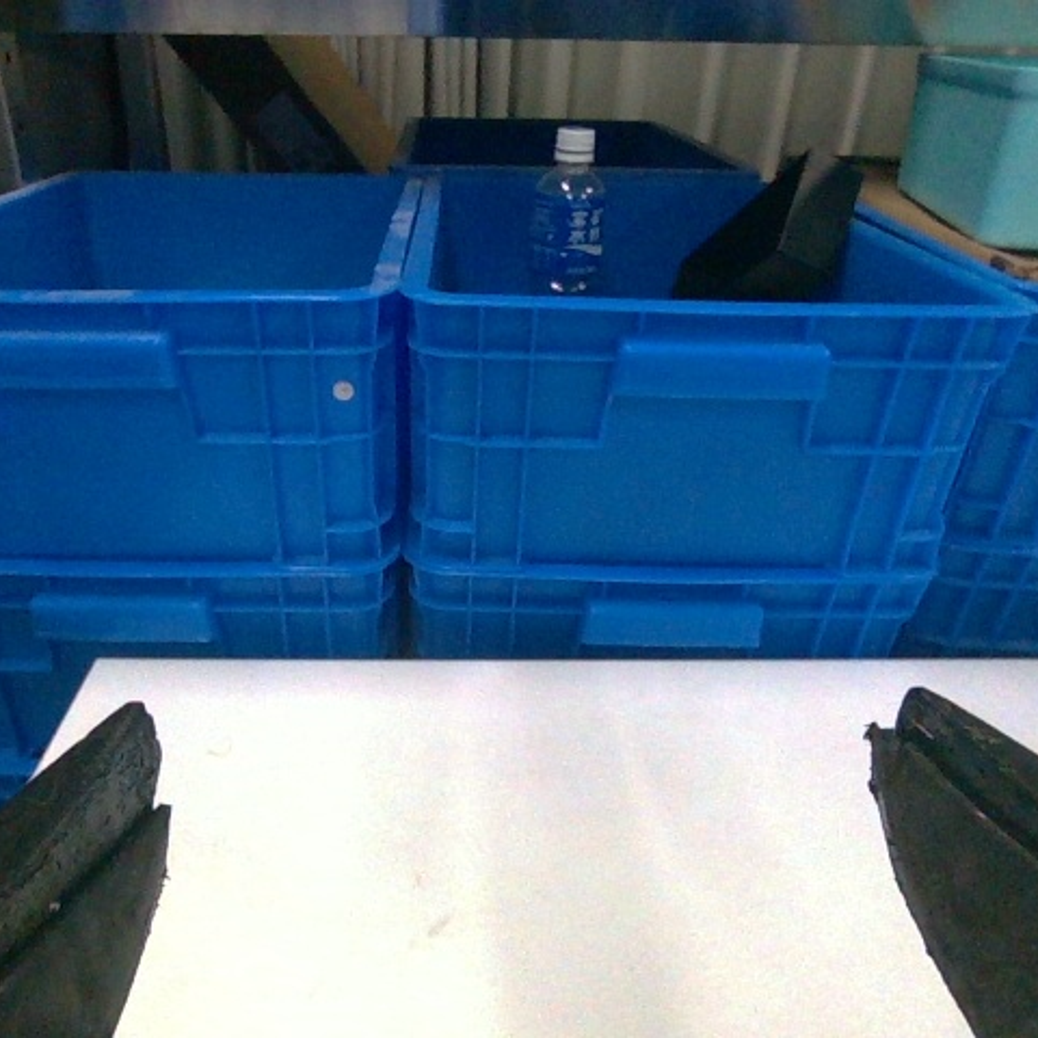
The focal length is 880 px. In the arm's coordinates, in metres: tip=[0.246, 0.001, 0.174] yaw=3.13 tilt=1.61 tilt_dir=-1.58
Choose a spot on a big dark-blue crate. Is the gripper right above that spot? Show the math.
Big dark-blue crate: pixel (476, 610)
Going straight down, the gripper lands: below the image
Offset right in the image ≈ 0.006 m
Offset up in the image ≈ 0.355 m
Image right, in the arm's axes = (cos(yaw), sin(yaw)) = (cos(3.13), sin(3.13)) = (-1.000, 0.012)
Image up, in the arm's axes = (-sin(yaw), cos(yaw)) = (-0.012, -1.000)
Move = offset right × image right + offset up × image up = 0.006 × (-1.000, 0.012) + 0.355 × (-0.012, -1.000) = (-0.010, -0.355) m
New position = tip + move = (0.246, 0.001) + (-0.010, -0.355) = (0.236, -0.354) m
Distance to move = √((-0.010)² + (-0.355)²) = 0.355 m
Lined up (within 0.02 m)? 0.355 ≥ 0.02, so no
